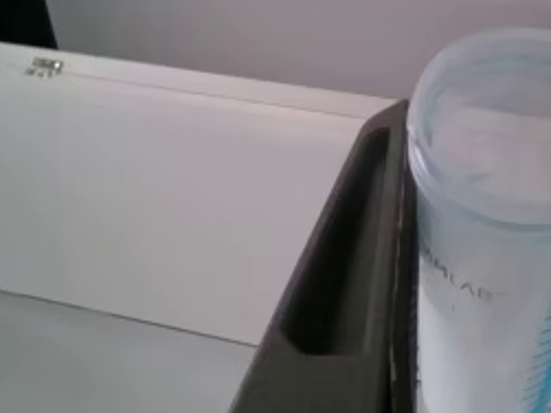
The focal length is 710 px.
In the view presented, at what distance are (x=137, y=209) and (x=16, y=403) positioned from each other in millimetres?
425

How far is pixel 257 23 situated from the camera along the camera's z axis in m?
1.128

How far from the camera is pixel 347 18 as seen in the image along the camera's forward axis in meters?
1.057

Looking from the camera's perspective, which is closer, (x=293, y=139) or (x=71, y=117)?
(x=293, y=139)

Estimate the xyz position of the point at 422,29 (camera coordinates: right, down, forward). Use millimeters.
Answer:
(216, -261, 1019)

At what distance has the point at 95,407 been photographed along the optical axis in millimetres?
1225

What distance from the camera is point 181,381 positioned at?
1.190m

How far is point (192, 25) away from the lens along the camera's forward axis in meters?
1.181

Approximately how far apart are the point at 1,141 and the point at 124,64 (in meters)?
0.242

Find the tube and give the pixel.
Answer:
(499, 271)

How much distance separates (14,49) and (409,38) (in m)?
0.541

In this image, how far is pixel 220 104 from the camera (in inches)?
35.04

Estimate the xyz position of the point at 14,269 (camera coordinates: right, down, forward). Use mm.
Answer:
(-415, 99, 1293)

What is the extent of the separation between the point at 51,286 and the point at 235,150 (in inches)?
20.33

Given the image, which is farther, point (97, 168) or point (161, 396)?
point (161, 396)

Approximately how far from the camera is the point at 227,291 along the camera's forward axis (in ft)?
3.656

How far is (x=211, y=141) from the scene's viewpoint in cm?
93.1

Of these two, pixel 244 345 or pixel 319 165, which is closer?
pixel 319 165
